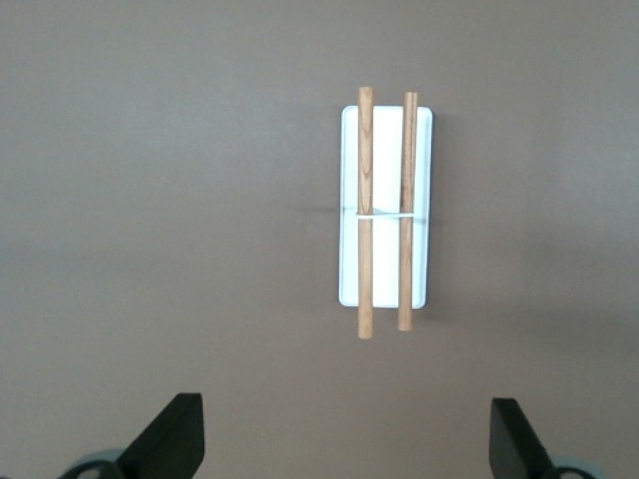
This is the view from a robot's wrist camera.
* **Tool tip up/down in camera frame to the rack located at (387,159):** up
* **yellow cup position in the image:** not in this picture
